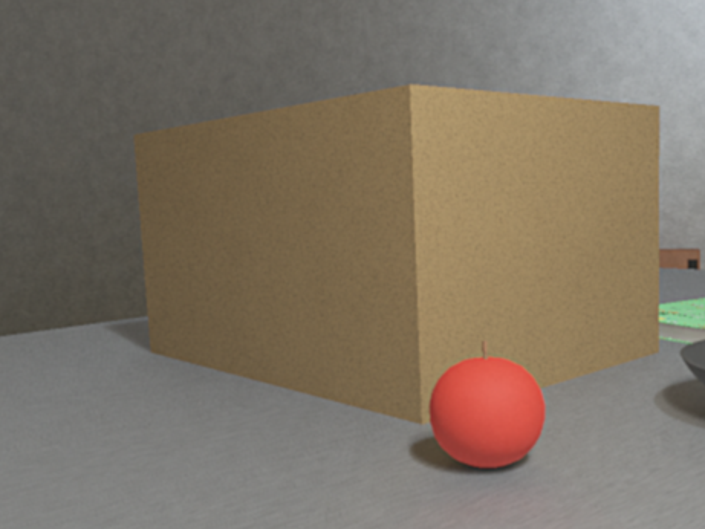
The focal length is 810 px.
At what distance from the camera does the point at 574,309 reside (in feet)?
2.074

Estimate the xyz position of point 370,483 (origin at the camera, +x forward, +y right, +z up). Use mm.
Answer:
(426, 10, -117)

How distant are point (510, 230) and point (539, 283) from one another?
0.175ft

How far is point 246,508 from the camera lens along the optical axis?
1.317 ft

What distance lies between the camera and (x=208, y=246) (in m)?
0.726

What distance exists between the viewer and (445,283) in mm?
539

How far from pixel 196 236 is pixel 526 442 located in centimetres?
41.3

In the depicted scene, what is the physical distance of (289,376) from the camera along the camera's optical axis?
646 mm

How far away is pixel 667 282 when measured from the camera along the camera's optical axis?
1228 mm

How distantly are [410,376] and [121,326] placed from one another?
1.950 feet

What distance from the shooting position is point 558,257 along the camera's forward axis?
2.023 feet

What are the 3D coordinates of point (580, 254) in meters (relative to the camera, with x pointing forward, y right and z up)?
(0.634, 0.181, 0.008)

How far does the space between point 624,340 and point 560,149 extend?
18.4 centimetres

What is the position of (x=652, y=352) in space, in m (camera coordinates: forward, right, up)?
(0.711, 0.269, -0.079)

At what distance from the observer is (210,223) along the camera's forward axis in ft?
2.364

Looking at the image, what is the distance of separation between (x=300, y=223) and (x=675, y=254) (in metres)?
1.920

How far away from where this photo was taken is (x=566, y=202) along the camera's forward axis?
620 mm
